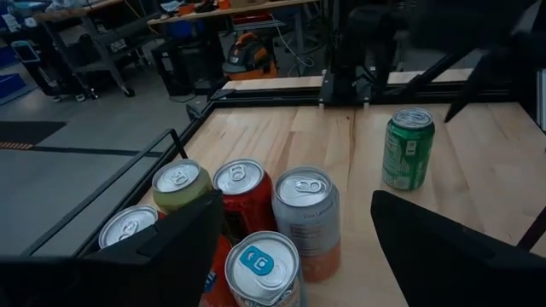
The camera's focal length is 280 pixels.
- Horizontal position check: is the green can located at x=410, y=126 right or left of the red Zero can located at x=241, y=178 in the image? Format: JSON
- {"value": "right"}
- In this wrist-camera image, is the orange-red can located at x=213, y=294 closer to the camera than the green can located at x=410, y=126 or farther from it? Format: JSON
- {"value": "closer"}
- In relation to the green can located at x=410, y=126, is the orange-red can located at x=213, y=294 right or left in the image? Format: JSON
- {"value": "left"}
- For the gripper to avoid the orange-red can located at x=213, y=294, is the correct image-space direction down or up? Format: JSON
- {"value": "up"}
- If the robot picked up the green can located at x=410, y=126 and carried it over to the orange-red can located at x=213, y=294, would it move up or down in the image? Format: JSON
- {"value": "down"}
